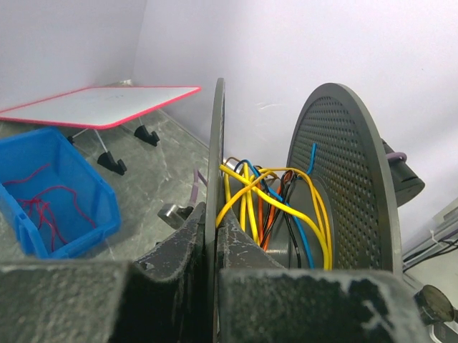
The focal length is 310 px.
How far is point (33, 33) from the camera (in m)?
0.681
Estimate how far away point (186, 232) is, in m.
0.103
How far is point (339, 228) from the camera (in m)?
0.145
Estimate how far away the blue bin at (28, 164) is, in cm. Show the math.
True size: about 25.2 cm
Edges: (5, 139), (89, 248)
Apparent size = sqrt((89 - 5)^2 + (248 - 139)^2) = 138 px
Depth = focal length * true size / apparent size = 310 * 25.2 / 138 = 56.6 cm
